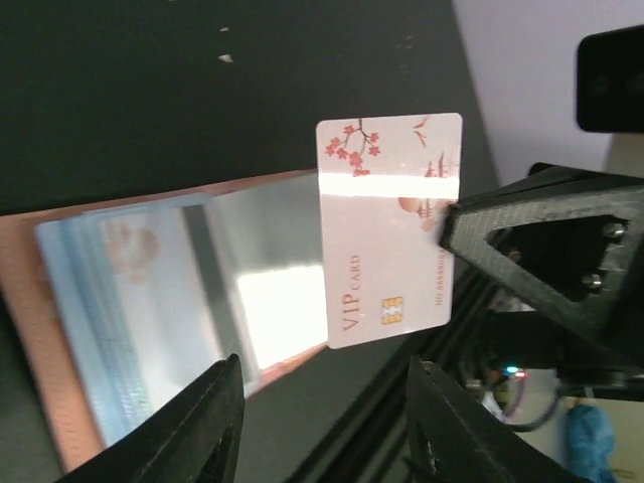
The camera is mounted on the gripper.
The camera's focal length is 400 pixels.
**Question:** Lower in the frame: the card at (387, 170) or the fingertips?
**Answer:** The fingertips

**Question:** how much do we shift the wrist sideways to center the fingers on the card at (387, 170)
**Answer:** Right by 2 centimetres

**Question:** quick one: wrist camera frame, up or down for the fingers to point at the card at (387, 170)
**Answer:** Up

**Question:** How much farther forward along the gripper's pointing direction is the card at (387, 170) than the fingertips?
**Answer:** 6 centimetres

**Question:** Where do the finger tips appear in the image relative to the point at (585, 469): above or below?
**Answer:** Above

